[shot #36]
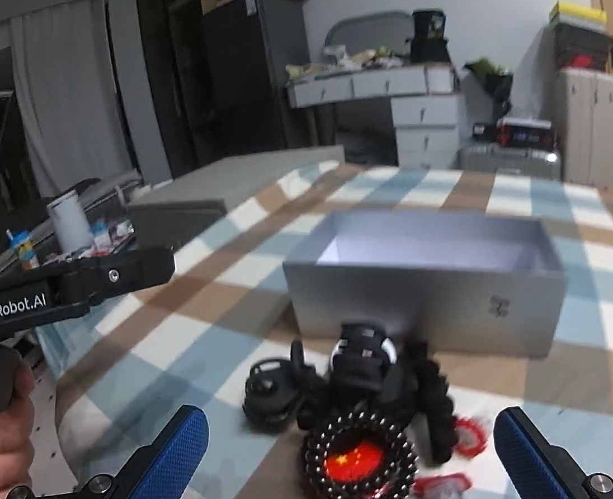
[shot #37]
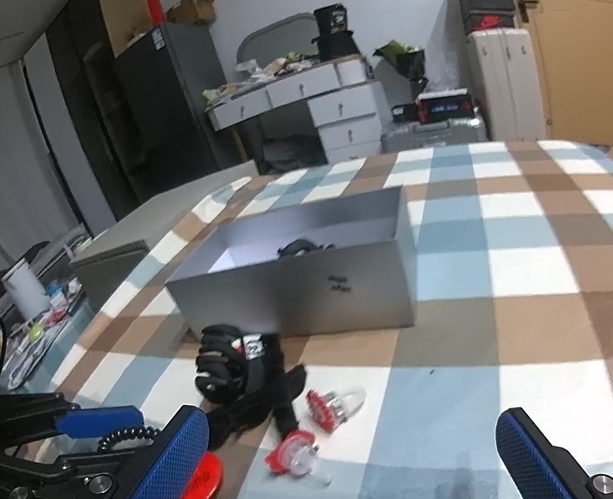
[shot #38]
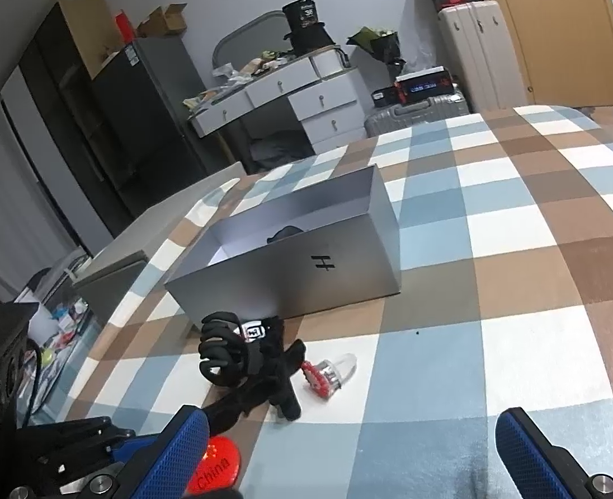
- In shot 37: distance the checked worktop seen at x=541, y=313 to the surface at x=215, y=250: 28 centimetres
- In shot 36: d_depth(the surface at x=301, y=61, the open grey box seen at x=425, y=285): 192 centimetres
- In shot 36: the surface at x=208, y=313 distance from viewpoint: 32 centimetres
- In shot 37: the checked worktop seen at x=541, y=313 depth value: 18 centimetres
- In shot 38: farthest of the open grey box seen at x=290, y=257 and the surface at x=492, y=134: the surface at x=492, y=134
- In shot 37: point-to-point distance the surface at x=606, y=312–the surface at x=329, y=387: 18 centimetres
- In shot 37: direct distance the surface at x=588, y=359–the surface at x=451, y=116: 141 centimetres
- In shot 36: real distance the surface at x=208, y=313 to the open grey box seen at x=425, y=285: 21 centimetres
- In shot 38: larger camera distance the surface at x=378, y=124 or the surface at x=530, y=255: the surface at x=378, y=124
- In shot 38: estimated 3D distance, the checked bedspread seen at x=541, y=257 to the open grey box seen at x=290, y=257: 17 centimetres
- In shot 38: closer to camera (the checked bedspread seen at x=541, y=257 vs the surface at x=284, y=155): the checked bedspread seen at x=541, y=257
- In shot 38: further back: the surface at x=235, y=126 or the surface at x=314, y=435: the surface at x=235, y=126
